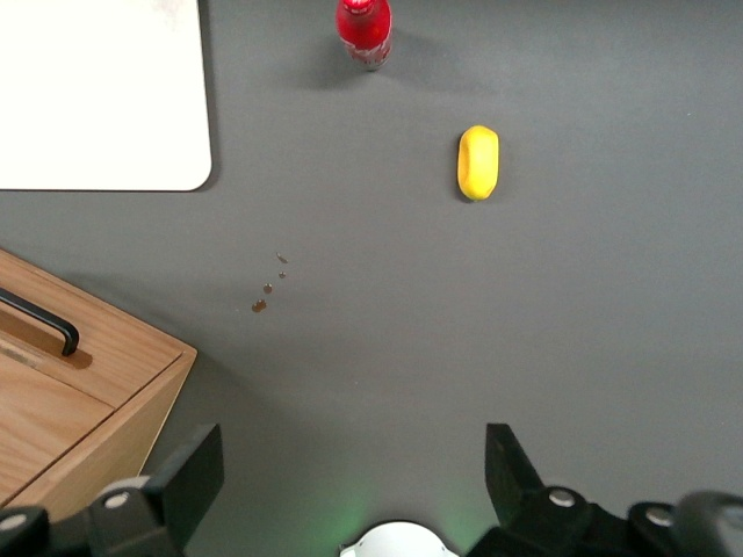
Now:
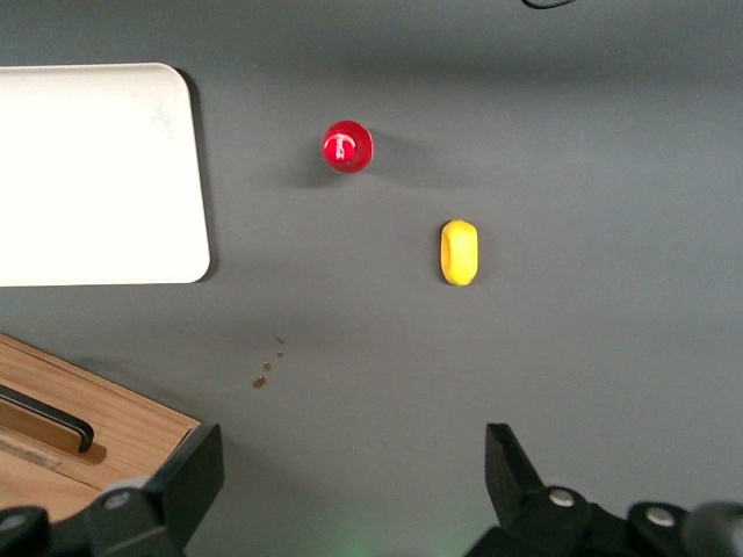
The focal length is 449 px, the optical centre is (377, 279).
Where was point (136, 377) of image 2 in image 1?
[129, 296]
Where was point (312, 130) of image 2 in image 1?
[327, 25]
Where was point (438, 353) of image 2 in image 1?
[451, 279]
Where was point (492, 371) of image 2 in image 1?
[509, 302]
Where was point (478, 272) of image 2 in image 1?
[498, 185]
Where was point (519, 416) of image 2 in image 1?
[536, 353]
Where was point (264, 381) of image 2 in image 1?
[263, 305]
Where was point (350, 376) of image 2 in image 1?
[356, 302]
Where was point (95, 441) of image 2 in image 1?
[81, 348]
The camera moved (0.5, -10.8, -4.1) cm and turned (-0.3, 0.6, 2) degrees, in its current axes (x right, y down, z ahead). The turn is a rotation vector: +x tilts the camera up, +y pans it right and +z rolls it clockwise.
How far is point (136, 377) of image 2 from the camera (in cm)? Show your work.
Same point in image 1: (129, 296)
Lens distortion: small
Without the rotation = (129, 296) rotated by (0.3, -0.6, -2) degrees = (124, 303)
Disparity in y = 303 − 377 = -74 px
Pixels from centre = 303 − 279 = 24 px
Depth = (focal length × move down − pixels from centre × move ahead) / disparity = (449 × (-10.8) − 24 × (-4.1)) / (-74) = (-4849.2 − (-98.4)) / (-74) = -4750.8 / (-74) = 64.2 cm
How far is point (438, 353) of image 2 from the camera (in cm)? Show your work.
Same point in image 1: (451, 279)
Lens distortion: small
Without the rotation = (451, 279) rotated by (0.3, -0.6, -2) degrees = (446, 274)
Disparity in y = 274 − 353 = -79 px
Pixels from centre = 274 − 279 = -5 px
Depth = (focal length × move down − pixels from centre × move ahead) / disparity = (449 × (-10.8) − (-5) × (-4.1)) / (-79) = (-4849.2 − 20.5) / (-79) = -4869.7 / (-79) = 61.6 cm
